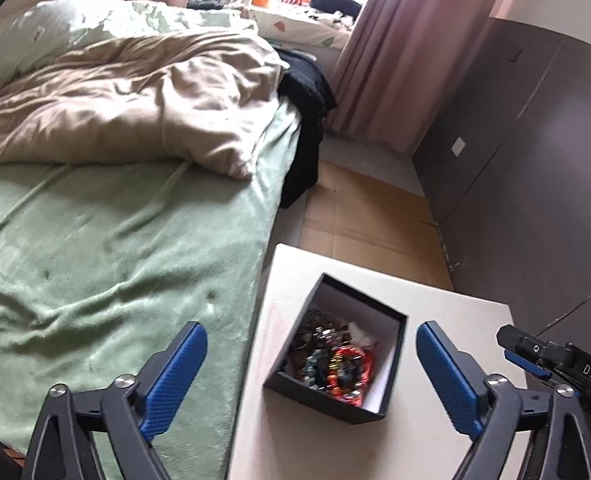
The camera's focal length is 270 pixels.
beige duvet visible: Yes.
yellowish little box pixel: No yellowish little box in view.
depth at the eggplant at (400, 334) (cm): Eggplant not visible.
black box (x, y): (338, 348)
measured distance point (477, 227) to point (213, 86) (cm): 108
